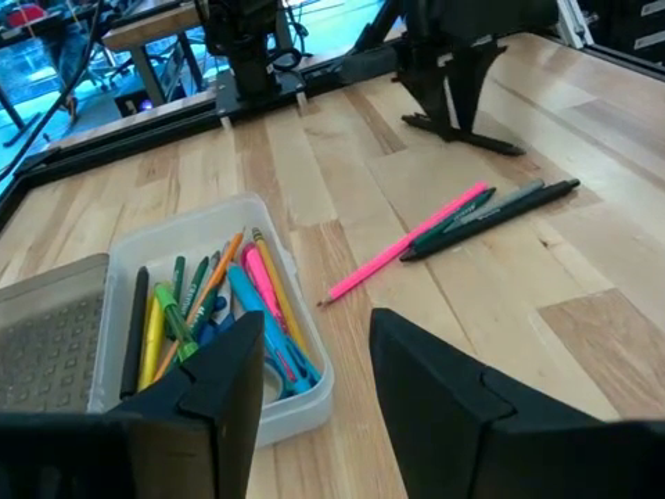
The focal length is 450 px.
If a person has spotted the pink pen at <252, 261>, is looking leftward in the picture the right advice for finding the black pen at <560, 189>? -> no
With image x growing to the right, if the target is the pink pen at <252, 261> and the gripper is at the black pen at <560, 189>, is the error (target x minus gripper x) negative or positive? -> negative
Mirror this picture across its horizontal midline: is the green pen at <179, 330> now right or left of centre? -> left
